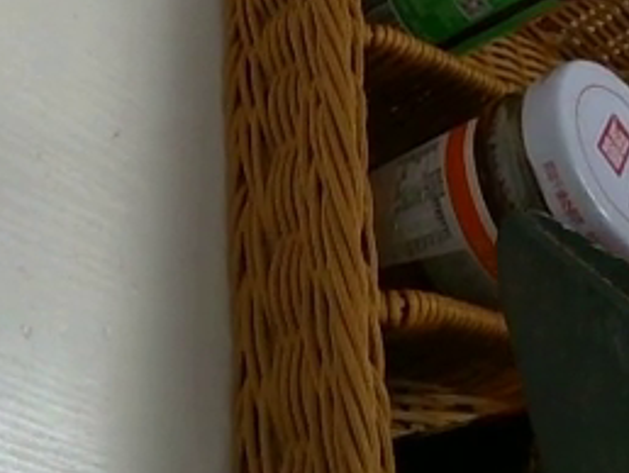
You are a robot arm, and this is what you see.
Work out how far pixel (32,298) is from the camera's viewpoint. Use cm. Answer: about 25.2 cm
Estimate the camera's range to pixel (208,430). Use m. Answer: about 0.276 m
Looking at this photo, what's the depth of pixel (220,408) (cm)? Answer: about 28.1 cm
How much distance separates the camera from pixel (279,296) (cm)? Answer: about 27.5 cm
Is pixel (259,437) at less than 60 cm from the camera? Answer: yep
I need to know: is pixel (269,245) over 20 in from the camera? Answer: nope
